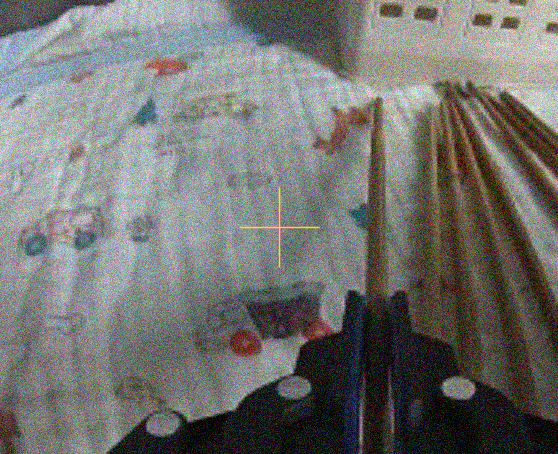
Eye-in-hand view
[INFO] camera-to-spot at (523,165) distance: 0.213 meters.
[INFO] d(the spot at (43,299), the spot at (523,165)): 0.262 meters.
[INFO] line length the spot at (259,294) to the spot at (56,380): 0.096 meters.
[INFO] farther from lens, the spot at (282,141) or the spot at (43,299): The spot at (282,141).
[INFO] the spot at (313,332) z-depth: 0.163 meters.
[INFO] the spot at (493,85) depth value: 0.265 meters.
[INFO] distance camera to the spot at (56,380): 0.151 meters.
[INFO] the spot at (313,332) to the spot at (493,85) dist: 0.224 meters.
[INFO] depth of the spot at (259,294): 0.174 meters.
